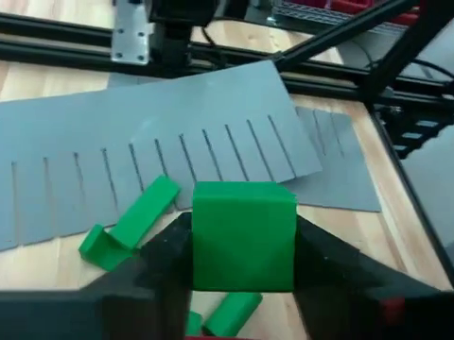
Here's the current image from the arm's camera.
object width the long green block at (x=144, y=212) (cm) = 3.0
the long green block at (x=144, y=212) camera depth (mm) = 321
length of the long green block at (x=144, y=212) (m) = 0.088
